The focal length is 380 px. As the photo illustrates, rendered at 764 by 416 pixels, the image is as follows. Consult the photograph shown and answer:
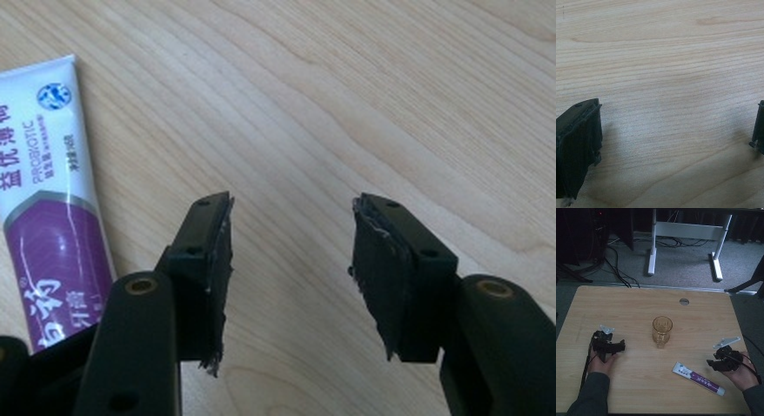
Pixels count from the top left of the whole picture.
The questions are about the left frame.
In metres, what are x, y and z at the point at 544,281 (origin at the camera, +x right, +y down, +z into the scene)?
(0.115, 0.032, 0.169)

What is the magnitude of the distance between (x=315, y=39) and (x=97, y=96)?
10.5cm

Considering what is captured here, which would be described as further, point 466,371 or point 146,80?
point 146,80

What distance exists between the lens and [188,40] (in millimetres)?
175

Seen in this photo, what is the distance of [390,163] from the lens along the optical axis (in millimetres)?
173

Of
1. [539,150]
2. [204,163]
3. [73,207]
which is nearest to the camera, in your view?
[73,207]

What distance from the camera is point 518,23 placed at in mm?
199

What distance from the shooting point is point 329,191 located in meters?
0.167

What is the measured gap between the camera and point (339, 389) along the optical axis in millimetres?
149

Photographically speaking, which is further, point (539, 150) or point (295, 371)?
point (539, 150)

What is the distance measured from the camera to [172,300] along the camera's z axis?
66 mm

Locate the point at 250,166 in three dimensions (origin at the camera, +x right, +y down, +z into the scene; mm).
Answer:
(-12, -18, 165)

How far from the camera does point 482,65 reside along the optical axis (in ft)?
0.626

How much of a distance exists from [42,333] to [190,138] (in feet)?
0.308

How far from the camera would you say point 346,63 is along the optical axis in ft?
0.598

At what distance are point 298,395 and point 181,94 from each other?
137mm

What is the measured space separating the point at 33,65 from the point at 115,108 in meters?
0.038
